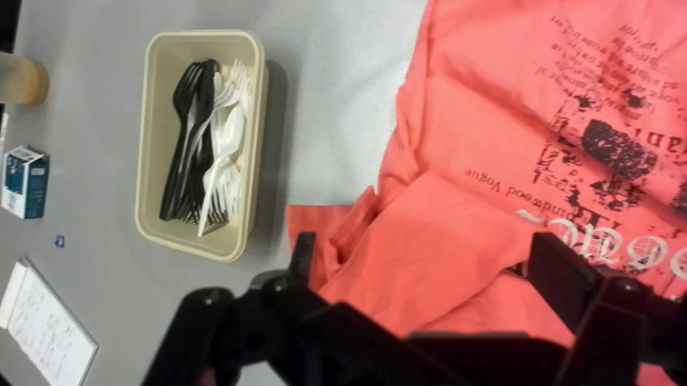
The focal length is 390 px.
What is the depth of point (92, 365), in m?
0.57
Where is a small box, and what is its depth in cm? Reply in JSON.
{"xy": [24, 184], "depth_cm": 56.9}
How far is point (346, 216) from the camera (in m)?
0.36
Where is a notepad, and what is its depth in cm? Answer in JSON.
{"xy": [46, 330], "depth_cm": 61.1}
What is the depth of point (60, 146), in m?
0.57
